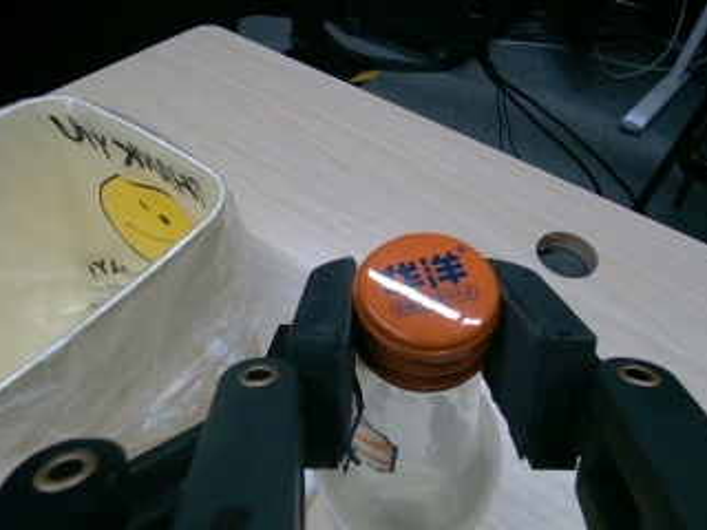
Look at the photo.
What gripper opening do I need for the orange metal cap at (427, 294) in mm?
25 mm
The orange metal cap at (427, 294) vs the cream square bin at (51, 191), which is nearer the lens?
the orange metal cap
